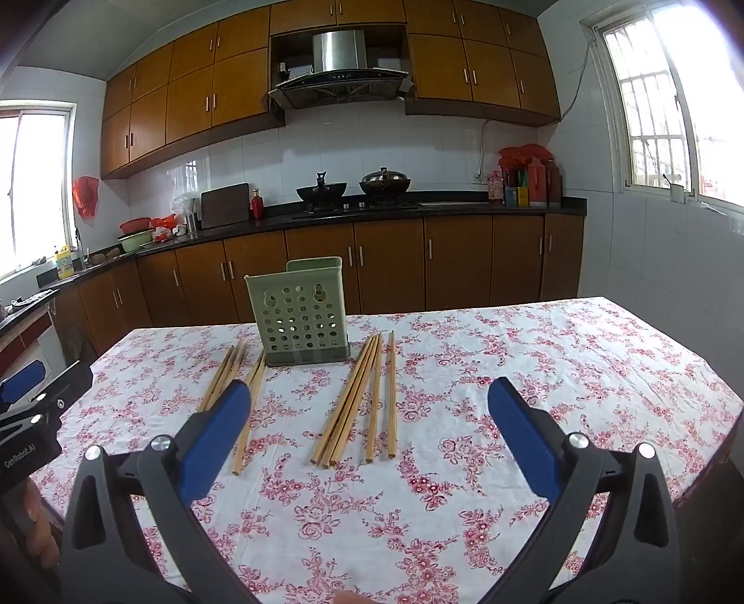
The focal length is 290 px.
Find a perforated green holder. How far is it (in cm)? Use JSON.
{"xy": [298, 305], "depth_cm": 38.0}
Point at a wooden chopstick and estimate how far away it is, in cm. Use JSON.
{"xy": [316, 456], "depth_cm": 24.7}
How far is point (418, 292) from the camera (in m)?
1.642
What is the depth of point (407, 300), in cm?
165.6
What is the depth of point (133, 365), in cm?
40.0
